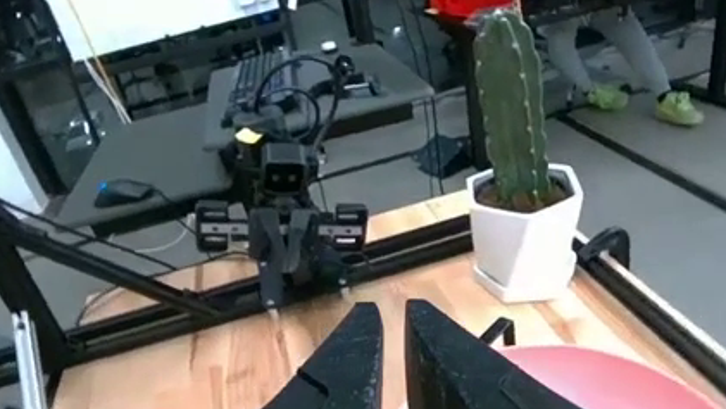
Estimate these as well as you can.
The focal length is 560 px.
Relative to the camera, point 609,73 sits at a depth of 12.0 feet.
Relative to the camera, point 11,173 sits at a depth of 11.8 feet.
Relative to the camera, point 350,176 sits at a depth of 10.8 feet.
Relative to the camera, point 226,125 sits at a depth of 3.7 feet.
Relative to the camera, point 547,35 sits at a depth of 10.3 feet.
